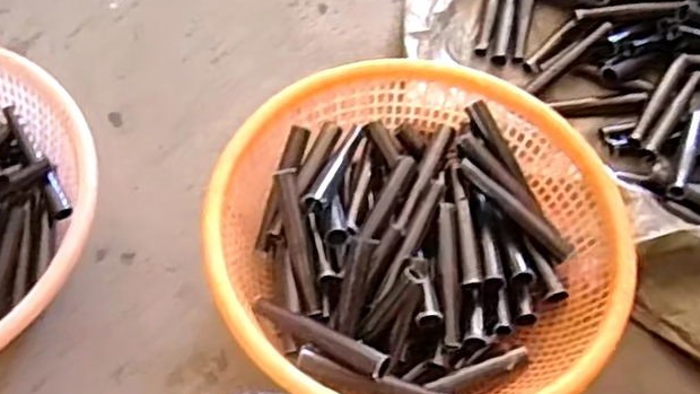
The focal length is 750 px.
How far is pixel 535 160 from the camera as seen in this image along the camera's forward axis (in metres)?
0.835

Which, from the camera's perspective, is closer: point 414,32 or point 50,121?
point 50,121

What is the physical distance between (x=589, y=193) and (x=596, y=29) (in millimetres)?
282

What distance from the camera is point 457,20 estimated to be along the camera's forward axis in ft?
3.360

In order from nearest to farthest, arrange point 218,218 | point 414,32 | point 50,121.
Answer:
point 218,218, point 50,121, point 414,32

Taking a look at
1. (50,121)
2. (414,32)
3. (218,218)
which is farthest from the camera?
(414,32)

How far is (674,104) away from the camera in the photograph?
3.116ft

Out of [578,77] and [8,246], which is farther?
[578,77]

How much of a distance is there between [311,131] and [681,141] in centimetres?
43.8

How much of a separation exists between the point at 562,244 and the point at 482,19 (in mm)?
366

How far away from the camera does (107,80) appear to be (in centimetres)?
93.9

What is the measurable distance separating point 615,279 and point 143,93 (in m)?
0.591

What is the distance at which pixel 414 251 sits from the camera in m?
0.763

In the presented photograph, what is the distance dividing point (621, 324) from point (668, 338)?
0.152m

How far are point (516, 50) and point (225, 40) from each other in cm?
38.0

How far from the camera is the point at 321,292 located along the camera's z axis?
75.4 cm

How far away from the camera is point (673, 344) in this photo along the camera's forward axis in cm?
80.6

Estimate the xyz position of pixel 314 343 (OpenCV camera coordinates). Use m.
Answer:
(-0.034, 0.138, 0.697)

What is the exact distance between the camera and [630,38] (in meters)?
0.971

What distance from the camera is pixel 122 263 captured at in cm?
80.4

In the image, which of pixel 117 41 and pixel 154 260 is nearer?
pixel 154 260

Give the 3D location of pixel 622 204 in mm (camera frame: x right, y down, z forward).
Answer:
(268, 8, 760)

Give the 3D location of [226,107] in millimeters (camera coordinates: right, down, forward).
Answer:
(-156, -112, 935)
